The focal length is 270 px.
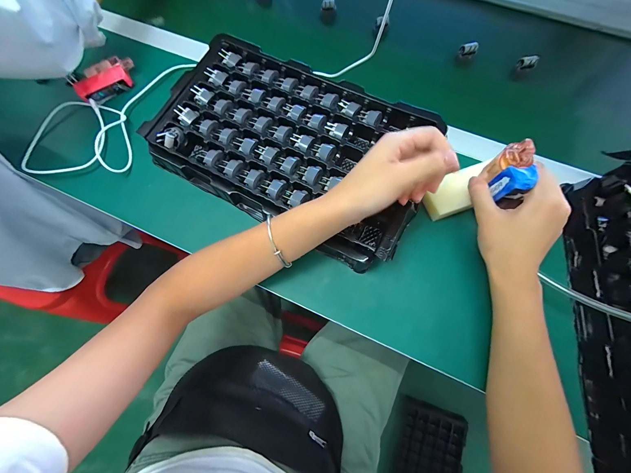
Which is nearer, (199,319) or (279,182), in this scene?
(279,182)

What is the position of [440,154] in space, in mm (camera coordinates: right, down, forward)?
(111, -73, 240)

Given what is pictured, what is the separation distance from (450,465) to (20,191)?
128.3cm

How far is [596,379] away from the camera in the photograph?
0.300 metres

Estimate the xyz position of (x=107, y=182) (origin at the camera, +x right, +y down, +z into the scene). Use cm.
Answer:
(-33.9, -8.9, 44.0)

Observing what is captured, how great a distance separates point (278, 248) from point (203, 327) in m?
0.319

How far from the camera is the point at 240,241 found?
29.1 centimetres

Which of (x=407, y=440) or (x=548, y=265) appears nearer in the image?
(x=548, y=265)

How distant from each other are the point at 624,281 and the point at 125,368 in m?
0.516

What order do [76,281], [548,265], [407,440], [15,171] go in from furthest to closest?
[407,440], [76,281], [15,171], [548,265]

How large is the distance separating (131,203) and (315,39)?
713 mm

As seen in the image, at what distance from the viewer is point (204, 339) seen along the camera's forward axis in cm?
49.5

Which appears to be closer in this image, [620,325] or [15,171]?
[620,325]

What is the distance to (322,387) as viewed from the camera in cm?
43.7

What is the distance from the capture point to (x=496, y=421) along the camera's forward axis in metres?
0.280

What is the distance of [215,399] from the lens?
386mm

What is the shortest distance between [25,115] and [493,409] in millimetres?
889

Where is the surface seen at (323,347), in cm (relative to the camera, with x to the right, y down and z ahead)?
(1.6, 20.7, 50.4)

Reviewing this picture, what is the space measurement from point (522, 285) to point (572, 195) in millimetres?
178

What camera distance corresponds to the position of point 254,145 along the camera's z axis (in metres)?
0.358

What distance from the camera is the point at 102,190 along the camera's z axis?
0.454 m

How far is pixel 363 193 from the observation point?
253mm

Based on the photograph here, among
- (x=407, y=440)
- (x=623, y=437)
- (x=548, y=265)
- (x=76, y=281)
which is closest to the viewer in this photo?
(x=623, y=437)
